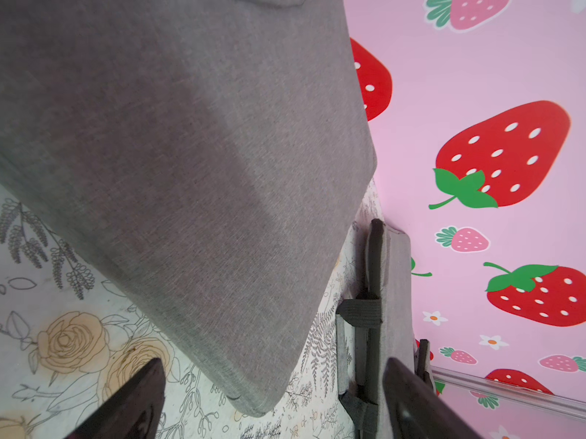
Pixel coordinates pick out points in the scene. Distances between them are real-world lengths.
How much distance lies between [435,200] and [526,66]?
0.235 meters

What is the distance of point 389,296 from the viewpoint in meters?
0.424

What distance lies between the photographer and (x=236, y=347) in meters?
0.151

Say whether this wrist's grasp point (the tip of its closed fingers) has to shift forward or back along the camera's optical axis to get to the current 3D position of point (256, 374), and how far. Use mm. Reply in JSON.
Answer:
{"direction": "forward", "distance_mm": 71}

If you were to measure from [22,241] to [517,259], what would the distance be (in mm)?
745

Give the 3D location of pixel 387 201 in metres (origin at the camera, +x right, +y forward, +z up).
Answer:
(0.215, 0.585, 0.037)

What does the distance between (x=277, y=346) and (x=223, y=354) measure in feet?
0.159

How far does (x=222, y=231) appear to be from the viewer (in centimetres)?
14.5

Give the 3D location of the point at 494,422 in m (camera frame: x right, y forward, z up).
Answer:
(0.588, 0.740, -0.557)

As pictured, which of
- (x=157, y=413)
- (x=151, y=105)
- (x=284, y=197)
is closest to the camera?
(x=157, y=413)

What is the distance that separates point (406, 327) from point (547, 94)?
16.69 inches

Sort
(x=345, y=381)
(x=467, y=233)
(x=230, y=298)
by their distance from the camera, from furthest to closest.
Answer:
1. (x=467, y=233)
2. (x=345, y=381)
3. (x=230, y=298)

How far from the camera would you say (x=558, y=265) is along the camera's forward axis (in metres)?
0.522

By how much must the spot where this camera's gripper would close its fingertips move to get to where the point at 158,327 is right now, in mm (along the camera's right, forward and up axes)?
(-69, 36, -3)

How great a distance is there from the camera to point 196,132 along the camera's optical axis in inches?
5.22

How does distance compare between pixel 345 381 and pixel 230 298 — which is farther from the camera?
pixel 345 381

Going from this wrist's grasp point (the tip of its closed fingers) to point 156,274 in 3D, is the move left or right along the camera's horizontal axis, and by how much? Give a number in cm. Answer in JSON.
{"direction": "left", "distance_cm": 6.2}

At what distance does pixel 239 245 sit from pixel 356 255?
0.965 feet

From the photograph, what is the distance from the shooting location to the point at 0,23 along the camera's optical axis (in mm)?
77

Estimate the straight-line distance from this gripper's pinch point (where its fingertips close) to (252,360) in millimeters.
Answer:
80

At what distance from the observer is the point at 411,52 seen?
41.5 centimetres

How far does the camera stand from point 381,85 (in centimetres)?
45.6

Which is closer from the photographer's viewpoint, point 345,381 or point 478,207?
point 345,381

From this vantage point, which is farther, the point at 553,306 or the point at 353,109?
the point at 553,306

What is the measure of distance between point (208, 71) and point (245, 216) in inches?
3.24

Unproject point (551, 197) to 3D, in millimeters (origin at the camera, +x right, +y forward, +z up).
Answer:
(447, 460, 36)

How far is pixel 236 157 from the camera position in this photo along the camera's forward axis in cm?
15.4
